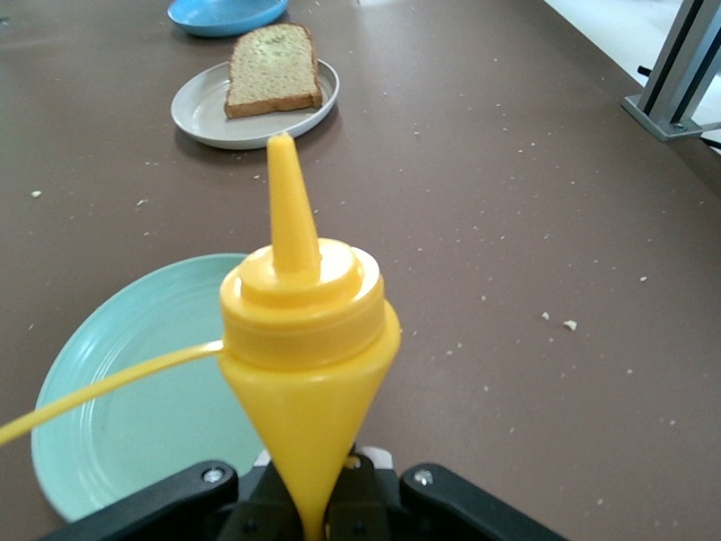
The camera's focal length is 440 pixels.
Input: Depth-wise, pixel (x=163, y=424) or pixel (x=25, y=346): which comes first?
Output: Pixel (x=163, y=424)
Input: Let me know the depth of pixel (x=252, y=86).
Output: 51.6 cm
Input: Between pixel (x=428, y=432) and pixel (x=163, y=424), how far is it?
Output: 17.1 cm
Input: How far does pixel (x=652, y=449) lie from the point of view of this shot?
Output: 25.5 cm
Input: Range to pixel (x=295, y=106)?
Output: 50.9 cm
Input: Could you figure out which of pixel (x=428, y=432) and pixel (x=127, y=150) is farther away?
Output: Pixel (x=127, y=150)
